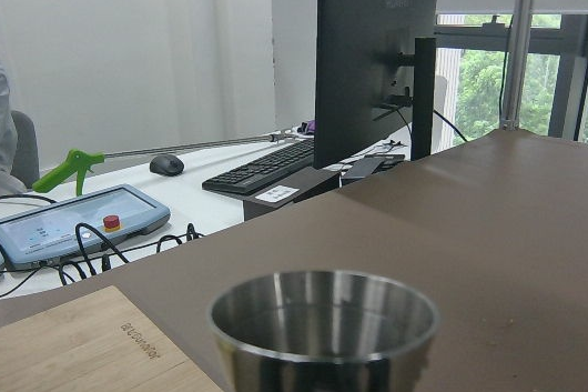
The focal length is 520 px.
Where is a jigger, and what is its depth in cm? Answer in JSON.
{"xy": [323, 349], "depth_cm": 13.4}
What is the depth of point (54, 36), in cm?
239.1
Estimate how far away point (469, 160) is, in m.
1.035
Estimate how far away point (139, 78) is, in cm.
270.3
